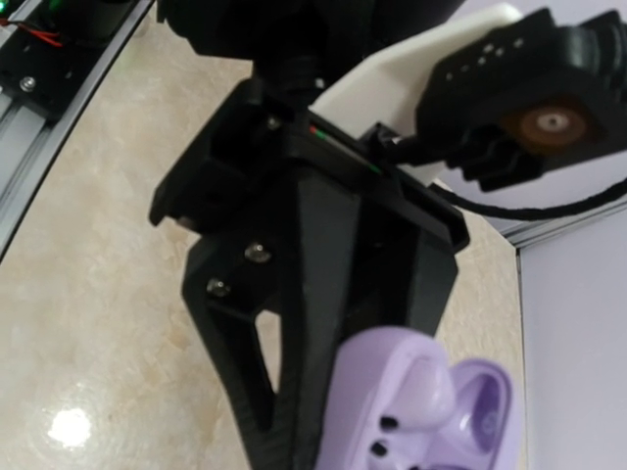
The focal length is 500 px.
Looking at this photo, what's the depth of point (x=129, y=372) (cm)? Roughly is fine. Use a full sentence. In camera coordinates, point (x=129, y=372) has a depth of 34 centimetres.
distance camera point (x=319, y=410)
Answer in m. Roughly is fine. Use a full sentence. Point (x=319, y=410) lies at roughly 0.11 metres from the camera.
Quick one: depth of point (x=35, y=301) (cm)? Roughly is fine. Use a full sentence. In this image, the depth of point (x=35, y=301) is roughly 31 centimetres.
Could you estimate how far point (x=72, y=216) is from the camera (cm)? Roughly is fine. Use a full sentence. From the viewpoint of this photo, point (x=72, y=216) is 35 centimetres away.
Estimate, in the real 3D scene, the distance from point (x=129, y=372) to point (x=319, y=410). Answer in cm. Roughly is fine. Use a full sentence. The distance from point (x=129, y=372) to point (x=319, y=410) is 27 centimetres.
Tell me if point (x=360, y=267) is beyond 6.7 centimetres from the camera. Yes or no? yes
